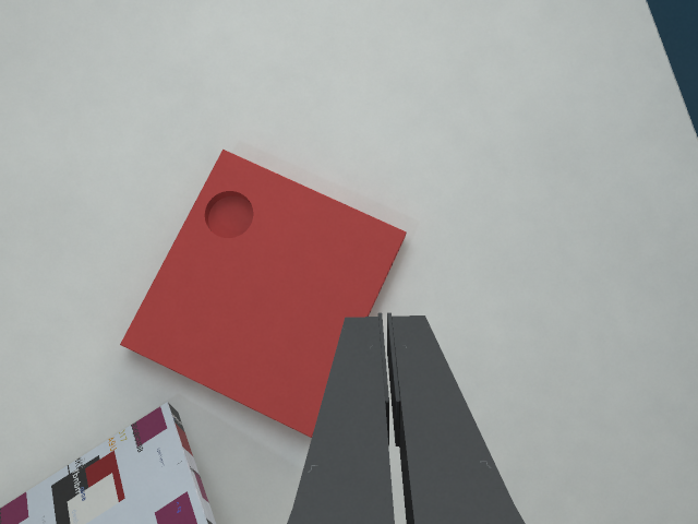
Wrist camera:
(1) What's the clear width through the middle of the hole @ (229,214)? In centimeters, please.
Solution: 3
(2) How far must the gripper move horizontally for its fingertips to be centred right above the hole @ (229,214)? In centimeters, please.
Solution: 11
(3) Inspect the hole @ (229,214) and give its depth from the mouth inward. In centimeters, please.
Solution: 1
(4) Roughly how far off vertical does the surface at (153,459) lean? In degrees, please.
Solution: 52
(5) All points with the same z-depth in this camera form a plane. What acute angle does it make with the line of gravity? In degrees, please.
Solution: 79
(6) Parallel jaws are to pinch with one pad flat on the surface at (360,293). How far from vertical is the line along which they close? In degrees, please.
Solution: 0
